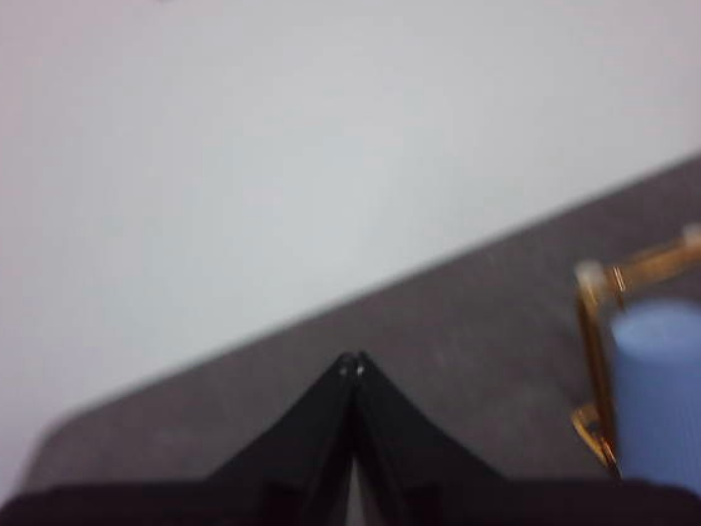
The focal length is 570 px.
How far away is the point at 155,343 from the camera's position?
31.04 inches

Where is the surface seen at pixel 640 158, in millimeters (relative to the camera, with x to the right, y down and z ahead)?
(437, -158, 859)

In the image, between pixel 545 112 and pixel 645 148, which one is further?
pixel 645 148

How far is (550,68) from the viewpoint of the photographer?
0.773 metres

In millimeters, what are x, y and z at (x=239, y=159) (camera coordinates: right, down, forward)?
(-141, -132, 725)

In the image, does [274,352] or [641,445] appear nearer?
[641,445]

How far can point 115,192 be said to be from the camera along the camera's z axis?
0.709 m

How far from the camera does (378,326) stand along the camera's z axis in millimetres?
731

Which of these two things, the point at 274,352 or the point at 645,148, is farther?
the point at 645,148

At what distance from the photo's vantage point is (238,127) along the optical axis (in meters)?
0.712

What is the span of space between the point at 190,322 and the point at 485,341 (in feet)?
1.319

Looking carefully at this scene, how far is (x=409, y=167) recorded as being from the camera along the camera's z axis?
0.777 meters

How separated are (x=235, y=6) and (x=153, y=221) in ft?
0.920

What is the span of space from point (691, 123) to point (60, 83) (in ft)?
2.857

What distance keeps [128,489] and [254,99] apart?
2.271 feet

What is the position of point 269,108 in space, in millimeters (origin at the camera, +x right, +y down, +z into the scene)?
(-101, -194, 712)

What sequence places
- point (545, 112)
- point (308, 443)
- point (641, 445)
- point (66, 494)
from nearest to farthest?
point (66, 494)
point (308, 443)
point (641, 445)
point (545, 112)

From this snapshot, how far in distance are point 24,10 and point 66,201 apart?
21.5 centimetres

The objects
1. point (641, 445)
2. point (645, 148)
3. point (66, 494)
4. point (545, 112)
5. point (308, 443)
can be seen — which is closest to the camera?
point (66, 494)

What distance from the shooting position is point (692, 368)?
1.057 ft

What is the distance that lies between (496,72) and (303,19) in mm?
264

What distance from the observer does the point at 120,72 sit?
0.664 metres

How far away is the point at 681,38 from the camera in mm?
801
